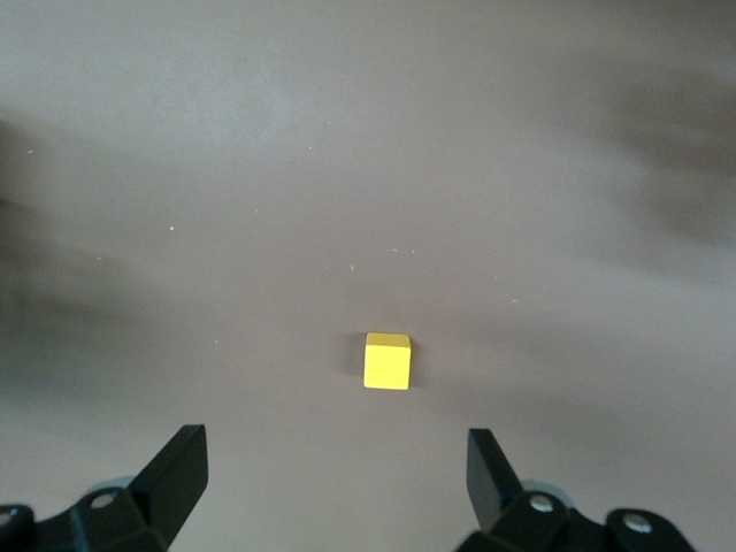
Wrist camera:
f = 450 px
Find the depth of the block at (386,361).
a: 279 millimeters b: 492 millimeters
b
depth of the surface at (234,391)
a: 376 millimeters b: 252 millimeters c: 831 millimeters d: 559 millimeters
d
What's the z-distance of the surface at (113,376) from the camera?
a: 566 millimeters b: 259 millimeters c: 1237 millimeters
a
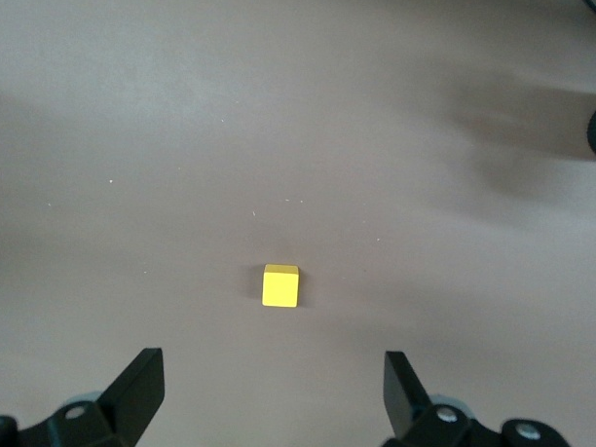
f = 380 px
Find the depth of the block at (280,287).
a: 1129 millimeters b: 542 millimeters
b
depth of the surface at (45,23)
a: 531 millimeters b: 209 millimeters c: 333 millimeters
a
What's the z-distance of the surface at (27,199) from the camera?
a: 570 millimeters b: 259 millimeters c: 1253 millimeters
a
